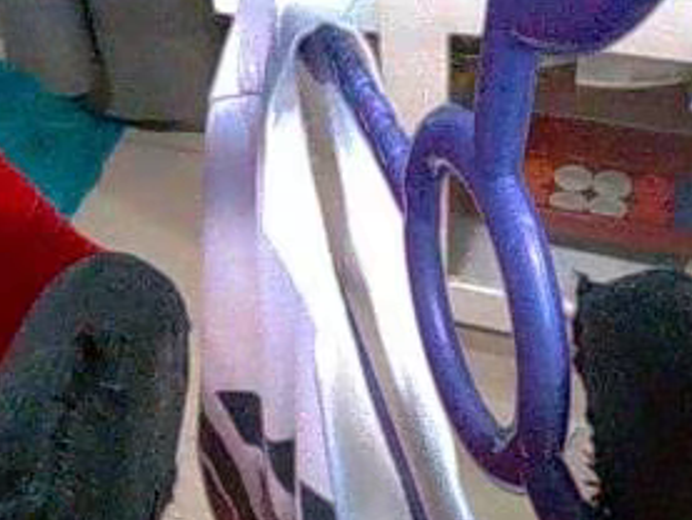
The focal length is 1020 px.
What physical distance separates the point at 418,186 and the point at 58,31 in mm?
1181

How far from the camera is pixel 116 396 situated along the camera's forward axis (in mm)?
77

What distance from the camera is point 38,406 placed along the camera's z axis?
0.239ft

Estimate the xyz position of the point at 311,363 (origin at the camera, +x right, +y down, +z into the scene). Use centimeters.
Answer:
(-0.6, 1.6, 15.8)

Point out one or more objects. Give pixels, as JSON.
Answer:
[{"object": "purple hanger", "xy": [510, 151]}]

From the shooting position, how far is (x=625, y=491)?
0.277 feet

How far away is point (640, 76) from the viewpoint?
2.835 feet

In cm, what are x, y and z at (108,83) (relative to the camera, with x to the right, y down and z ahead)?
(-30.9, -22.8, 129.8)

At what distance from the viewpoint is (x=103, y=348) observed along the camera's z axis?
8.1 centimetres

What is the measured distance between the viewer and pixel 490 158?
0.303 ft

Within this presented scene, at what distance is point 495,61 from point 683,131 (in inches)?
33.60

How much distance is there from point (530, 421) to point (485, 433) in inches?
0.83

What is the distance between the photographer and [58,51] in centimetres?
123.4

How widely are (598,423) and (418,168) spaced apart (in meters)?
0.045

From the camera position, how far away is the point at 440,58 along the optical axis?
0.864m
